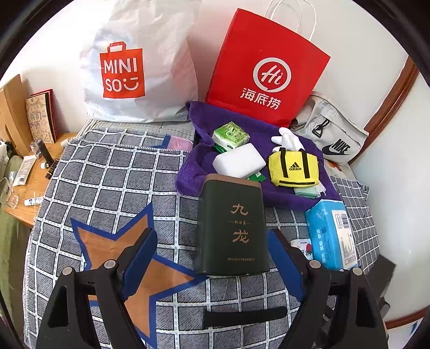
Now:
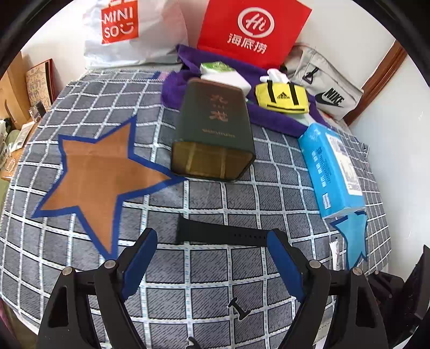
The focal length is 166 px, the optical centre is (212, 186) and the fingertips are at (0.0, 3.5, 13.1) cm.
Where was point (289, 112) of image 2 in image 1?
[299, 186]
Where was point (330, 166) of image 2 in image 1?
[331, 247]
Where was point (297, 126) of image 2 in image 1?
[306, 203]
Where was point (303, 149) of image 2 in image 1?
[309, 223]
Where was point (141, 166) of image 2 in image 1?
[165, 266]
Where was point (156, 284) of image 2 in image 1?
out of view
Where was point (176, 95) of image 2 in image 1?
[193, 186]
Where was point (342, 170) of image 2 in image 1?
[342, 248]
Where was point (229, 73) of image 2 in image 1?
[244, 148]
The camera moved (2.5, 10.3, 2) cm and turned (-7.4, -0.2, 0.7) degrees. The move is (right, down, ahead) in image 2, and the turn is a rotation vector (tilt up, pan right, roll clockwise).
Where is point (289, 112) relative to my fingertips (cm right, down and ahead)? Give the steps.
In image 1: (299, 186)
Lens distortion: too large to triangulate
Depth ~ 26.8 cm
Right of the camera ~ 14.6 cm
Down from the camera ~ -14.2 cm
Offset = (right, down, depth) - fingertips = (14.6, -14.2, 26.8) - (0.0, 3.5, 13.1) = (14.6, -17.7, 13.7) cm
Between the fingers? no
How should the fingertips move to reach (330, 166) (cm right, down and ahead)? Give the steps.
In image 1: (331, 247)
Lens distortion: too large to triangulate
Depth ~ 20.2 cm
Right of the camera ~ 17.8 cm
Down from the camera ~ -3.1 cm
Offset = (right, down, depth) - fingertips = (17.8, -3.1, 20.2) - (0.0, 3.5, 13.1) = (17.8, -6.6, 7.1) cm
Between the fingers? no
